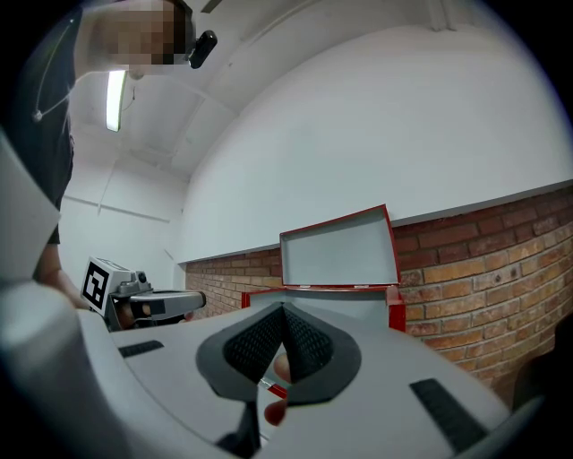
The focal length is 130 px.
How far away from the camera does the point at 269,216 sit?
60.4 centimetres

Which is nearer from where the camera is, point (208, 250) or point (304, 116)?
point (304, 116)

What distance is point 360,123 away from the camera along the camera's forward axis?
39.6 centimetres

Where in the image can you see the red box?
[394,312]

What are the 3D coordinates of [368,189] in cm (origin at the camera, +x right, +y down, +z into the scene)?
(24.3, -12.6, 35.7)

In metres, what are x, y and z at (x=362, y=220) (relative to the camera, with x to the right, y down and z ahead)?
(0.213, -0.034, 0.352)

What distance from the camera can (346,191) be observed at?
1.316 feet

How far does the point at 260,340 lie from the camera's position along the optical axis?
76 millimetres

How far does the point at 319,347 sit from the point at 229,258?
1067 millimetres

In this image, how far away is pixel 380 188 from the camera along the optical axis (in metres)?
0.334

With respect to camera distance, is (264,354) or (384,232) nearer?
(264,354)

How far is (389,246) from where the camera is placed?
0.971ft

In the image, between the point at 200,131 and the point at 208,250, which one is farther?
the point at 200,131

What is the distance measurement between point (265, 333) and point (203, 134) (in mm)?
2322

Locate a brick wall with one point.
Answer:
(483, 261)

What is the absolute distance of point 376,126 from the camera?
356mm

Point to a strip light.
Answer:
[115,99]

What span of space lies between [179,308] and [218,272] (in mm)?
1108

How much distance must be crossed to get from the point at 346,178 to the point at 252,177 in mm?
555

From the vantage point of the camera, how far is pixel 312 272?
1.379 feet
